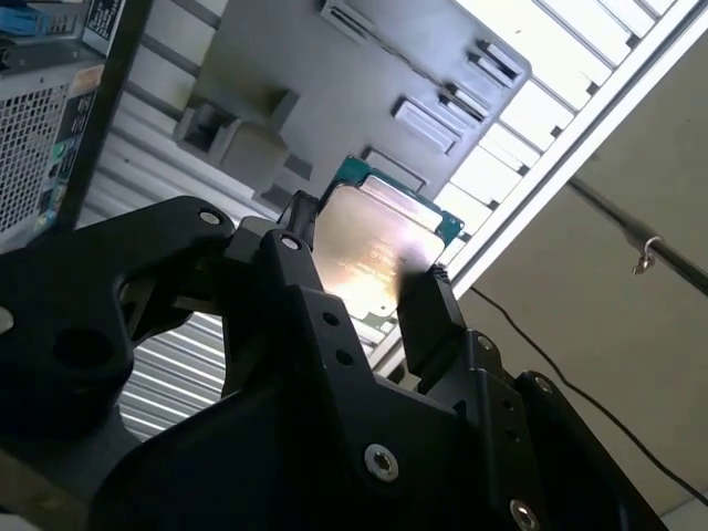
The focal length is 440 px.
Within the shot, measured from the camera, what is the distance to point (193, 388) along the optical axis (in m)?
0.518

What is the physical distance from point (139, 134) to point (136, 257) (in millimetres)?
331

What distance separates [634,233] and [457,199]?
0.294 m

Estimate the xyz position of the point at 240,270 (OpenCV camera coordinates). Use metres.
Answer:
(-0.026, 0.001, 0.103)

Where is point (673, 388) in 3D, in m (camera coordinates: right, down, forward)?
(1.248, 0.484, 1.687)

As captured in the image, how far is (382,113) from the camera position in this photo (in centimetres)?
35.1

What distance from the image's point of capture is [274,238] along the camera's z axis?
107mm

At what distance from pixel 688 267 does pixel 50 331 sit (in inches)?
22.20

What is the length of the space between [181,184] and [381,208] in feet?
0.992

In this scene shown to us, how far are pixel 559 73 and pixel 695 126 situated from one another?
1141mm

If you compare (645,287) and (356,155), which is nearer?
(356,155)

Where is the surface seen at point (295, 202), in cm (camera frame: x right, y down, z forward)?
(-1.8, -2.0, 14.1)

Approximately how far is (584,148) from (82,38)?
1.318ft

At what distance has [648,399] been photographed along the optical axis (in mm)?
1719

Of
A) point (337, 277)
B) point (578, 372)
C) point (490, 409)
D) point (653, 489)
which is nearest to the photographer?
point (490, 409)

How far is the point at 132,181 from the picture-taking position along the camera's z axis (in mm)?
384

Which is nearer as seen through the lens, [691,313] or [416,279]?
[416,279]

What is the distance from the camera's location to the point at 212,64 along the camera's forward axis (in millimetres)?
332

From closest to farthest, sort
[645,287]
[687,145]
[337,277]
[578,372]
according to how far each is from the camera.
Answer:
1. [337,277]
2. [687,145]
3. [645,287]
4. [578,372]

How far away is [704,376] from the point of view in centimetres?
165.9

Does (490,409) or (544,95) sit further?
(544,95)

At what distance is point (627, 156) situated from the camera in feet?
3.952

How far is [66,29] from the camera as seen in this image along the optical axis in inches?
11.30
